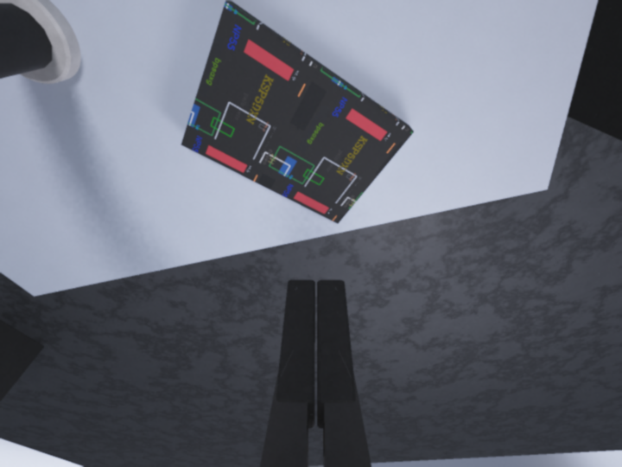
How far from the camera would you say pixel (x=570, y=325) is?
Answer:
Approx. 66.0 in
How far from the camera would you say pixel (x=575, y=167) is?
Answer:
Approx. 41.3 in
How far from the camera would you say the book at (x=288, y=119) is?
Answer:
Approx. 13.5 in
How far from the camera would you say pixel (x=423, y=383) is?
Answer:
Approx. 86.2 in
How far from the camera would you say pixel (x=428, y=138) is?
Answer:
Approx. 15.0 in
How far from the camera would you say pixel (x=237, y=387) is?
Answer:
Approx. 90.2 in
